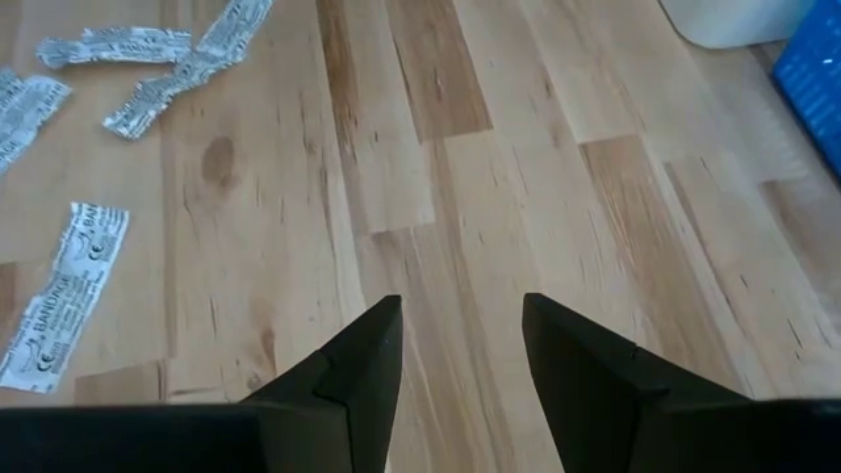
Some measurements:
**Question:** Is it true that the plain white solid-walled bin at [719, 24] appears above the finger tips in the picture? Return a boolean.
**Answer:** True.

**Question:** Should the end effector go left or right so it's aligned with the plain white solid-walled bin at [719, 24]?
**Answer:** Right.

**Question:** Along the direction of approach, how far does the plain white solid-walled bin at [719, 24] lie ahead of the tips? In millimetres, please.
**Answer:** 183 mm.

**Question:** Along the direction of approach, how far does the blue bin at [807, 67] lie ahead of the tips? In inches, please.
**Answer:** 6.2 in.

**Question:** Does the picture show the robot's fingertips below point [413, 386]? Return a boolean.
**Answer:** False.

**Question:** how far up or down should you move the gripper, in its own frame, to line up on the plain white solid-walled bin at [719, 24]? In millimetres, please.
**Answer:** 86 mm up.

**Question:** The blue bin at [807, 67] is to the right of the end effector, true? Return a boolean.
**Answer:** True

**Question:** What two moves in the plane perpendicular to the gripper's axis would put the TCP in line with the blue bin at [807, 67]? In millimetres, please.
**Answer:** 199 mm right and 61 mm up.

